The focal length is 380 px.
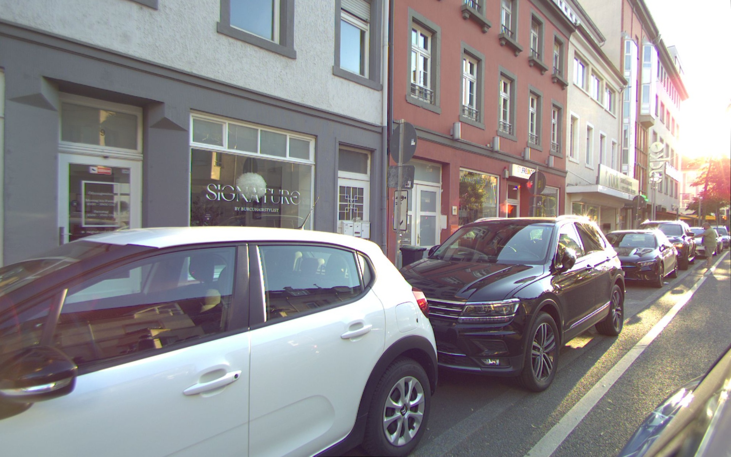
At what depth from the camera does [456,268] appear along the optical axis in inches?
158

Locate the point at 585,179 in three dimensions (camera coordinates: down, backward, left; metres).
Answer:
(-2.09, -18.54, -11.05)

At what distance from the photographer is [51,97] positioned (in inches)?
181

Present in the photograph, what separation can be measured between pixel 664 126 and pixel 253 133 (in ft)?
132

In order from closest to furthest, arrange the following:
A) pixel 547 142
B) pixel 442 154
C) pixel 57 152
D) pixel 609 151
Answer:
pixel 57 152, pixel 442 154, pixel 547 142, pixel 609 151

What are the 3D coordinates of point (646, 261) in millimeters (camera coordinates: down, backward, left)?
(924, -9657, -7299)

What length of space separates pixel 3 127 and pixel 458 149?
949 cm

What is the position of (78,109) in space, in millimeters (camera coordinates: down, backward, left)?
(-1538, -5268, 3929)

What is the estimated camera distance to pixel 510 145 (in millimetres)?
12955

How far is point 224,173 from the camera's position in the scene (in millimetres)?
11247

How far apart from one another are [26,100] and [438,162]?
867cm

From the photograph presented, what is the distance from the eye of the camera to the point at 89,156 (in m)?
5.31

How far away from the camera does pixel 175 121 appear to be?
5.54m

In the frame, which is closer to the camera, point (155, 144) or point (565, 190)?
point (155, 144)

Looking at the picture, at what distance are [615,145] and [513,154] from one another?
13.7m

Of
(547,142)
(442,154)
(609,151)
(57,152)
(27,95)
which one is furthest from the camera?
(609,151)

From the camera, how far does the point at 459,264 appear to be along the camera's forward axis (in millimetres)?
4044

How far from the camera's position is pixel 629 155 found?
25.1 meters

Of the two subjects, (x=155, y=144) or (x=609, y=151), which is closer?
(x=155, y=144)

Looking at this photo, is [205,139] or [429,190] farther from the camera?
[429,190]

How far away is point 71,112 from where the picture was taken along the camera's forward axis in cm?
519

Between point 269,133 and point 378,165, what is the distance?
2.60m

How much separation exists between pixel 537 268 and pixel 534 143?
1219 centimetres
